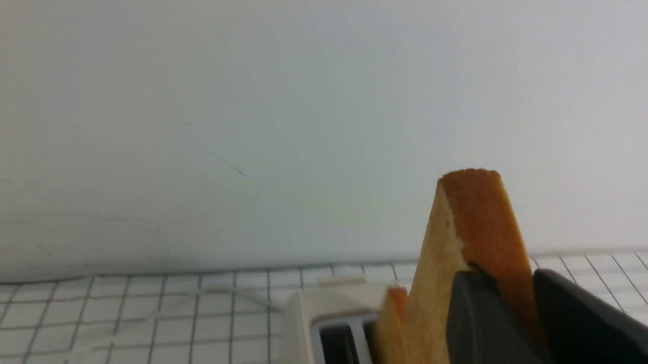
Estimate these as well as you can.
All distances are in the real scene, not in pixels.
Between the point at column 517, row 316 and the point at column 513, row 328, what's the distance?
2.1 centimetres
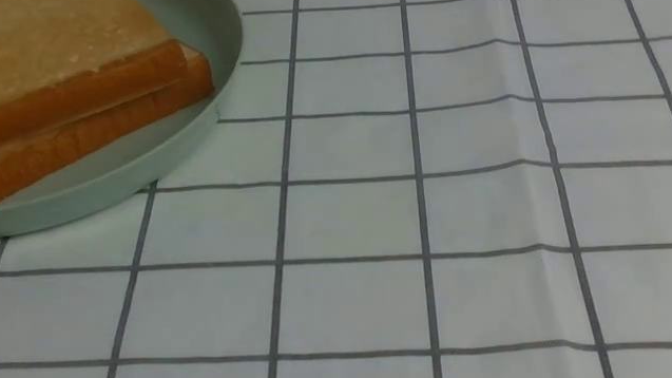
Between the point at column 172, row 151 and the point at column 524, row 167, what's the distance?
12.1 centimetres
